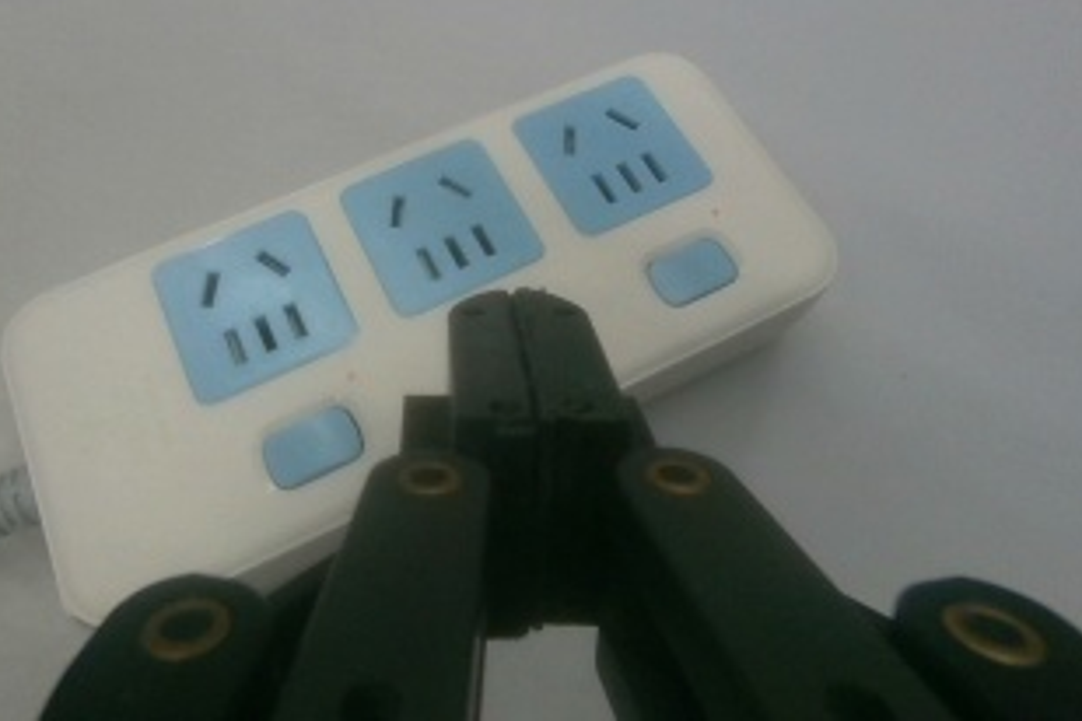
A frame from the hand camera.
Measure the width of the small blue switch located at [313, 446] from the image. Report lengths in m. Number only. -> 0.011
How far from the camera would you say the power strip is? Report lengths in m. Number only. -> 0.148
i need the depth for the small blue switch located at [313, 446]
Report lengths in m. Number only. -> 0.142
How long do you think the small blue switch located at [313, 446] is? Report lengths in m. Number only. -> 0.018
